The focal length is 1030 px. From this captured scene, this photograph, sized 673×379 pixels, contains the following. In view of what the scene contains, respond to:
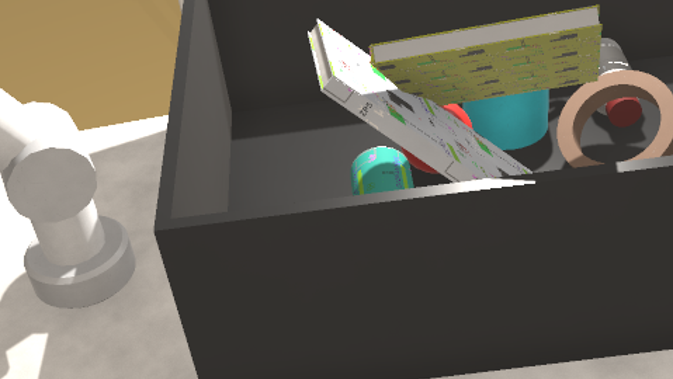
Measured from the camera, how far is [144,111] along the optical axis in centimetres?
261.7

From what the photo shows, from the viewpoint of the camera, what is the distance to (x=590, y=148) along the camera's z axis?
0.947 metres

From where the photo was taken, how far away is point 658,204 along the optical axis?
0.665m

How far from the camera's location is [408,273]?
690mm

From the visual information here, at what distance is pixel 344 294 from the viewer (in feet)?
2.290

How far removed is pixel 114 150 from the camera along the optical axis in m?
1.042

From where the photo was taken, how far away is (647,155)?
2.839ft

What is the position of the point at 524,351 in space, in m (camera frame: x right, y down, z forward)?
(0.136, 0.117, 0.742)

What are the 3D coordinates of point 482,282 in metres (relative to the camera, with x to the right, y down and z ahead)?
(0.099, 0.063, 0.699)

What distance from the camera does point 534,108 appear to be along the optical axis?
0.941m

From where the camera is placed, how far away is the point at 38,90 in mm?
2763
